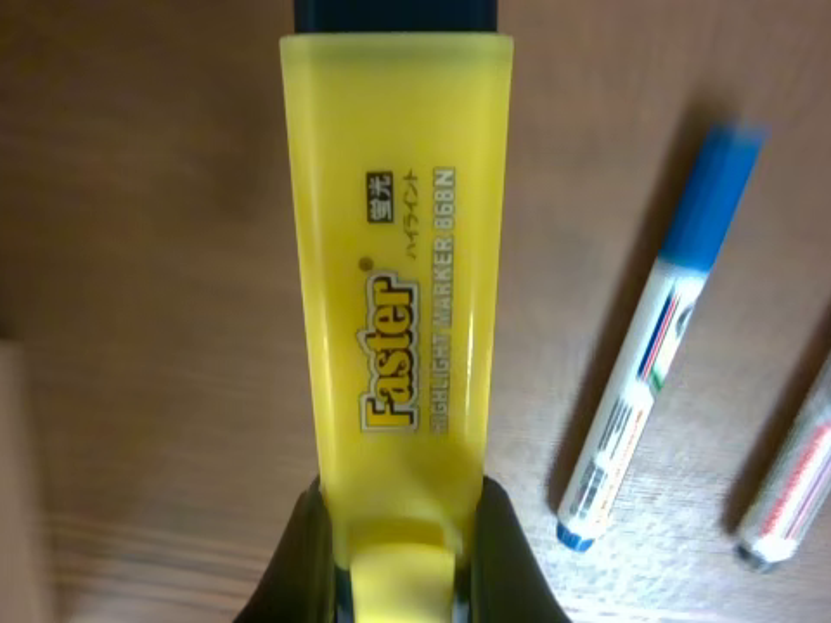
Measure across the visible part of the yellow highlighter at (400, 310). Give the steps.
Real span ≈ 2.1 cm
Opposite edges: (305, 310), (494, 311)
Span in pixels = sqrt((494 - 305)^2 + (311 - 310)^2) = 189 px
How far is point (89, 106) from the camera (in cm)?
16.0
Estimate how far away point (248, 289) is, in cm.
17.6
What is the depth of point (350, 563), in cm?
7.2
